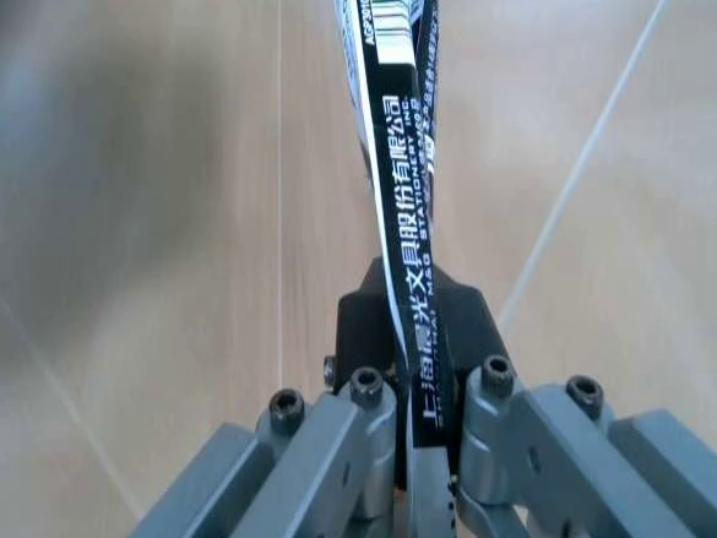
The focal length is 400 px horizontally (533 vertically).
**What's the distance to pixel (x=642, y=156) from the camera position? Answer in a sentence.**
Relative to the camera, pixel (x=642, y=156) sits at a depth of 34.8 cm.

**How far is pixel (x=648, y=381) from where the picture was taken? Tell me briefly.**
Measured from the camera, pixel (x=648, y=381) is 26.2 cm away.

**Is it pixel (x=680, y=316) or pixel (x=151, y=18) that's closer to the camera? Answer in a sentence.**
Comparing pixel (x=680, y=316) with pixel (x=151, y=18), the nearer to the camera is pixel (x=680, y=316).

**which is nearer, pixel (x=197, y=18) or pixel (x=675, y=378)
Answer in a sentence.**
Looking at pixel (x=197, y=18) and pixel (x=675, y=378), what sits nearer the lens is pixel (x=675, y=378).

